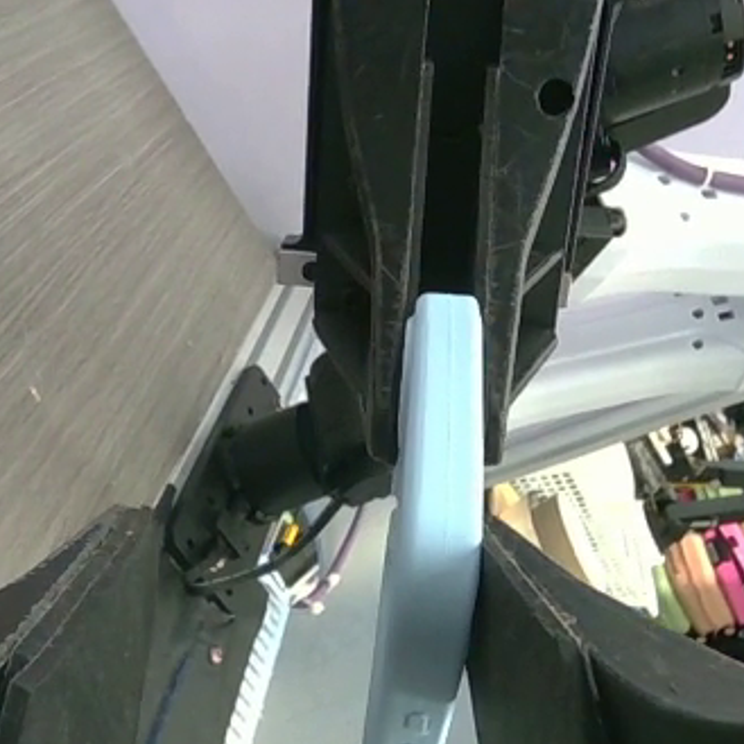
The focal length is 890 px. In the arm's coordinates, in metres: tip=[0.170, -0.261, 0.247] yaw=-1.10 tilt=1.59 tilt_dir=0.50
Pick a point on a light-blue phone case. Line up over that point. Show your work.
Light-blue phone case: at (433, 482)
Where the gripper would land: (303, 525)
Error right in the picture: about -0.009 m, after correcting for the viewing angle (in raw pixels, the point is right of the landing spot)
Error up in the picture: about -0.010 m, after correcting for the viewing angle (in raw pixels, the point is above the landing spot)
Picture right, in the arm's axes = (cos(yaw), sin(yaw)) = (cos(-1.10), sin(-1.10)) = (0.454, -0.891)
Picture up, in the arm's axes = (-sin(yaw), cos(yaw)) = (0.891, 0.454)
Move = error right * picture right + error up * picture up = -0.009 * (0.454, -0.891) + (-0.010) * (0.891, 0.454) = (-0.013, 0.003) m
New position = tip + move = (0.170, -0.261) + (-0.013, 0.003) = (0.157, -0.258) m
Distance to move = sqrt((-0.013)^2 + 0.003^2) = 0.013 m
Lined up to begin with (within 0.02 m)? 0.013 < 0.02, so yes
